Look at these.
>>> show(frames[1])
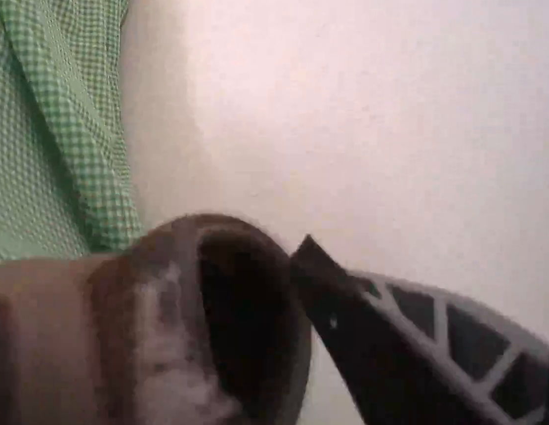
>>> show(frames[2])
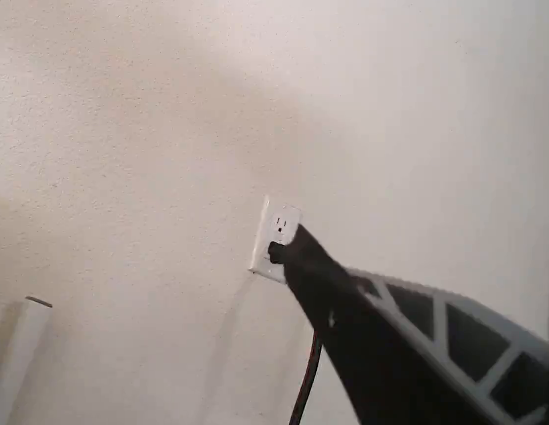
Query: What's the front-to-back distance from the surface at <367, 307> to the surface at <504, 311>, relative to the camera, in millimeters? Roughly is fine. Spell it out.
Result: one thousand twelve millimetres
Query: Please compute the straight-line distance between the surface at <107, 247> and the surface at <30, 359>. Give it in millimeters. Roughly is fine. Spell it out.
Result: one hundred fifty-five millimetres
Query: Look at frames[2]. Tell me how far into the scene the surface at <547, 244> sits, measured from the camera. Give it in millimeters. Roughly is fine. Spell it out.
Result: one thousand two hundred seventy millimetres
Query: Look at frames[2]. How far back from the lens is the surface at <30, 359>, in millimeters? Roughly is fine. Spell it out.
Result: four hundred seventy-seven millimetres
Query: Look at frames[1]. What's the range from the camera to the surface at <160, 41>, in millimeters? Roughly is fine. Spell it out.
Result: five hundred eighteen millimetres
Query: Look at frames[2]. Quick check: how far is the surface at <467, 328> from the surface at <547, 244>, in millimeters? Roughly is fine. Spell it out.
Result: one thousand three hundred forty-four millimetres
